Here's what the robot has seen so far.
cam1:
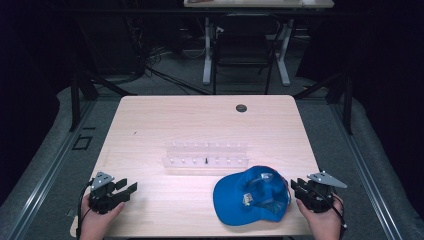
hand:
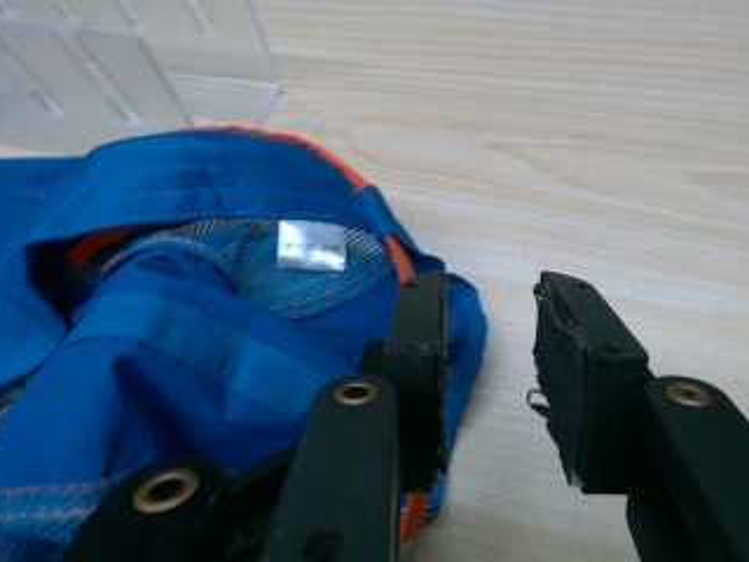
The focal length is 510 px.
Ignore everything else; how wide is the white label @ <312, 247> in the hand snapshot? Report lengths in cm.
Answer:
Approx. 2.5 centimeters
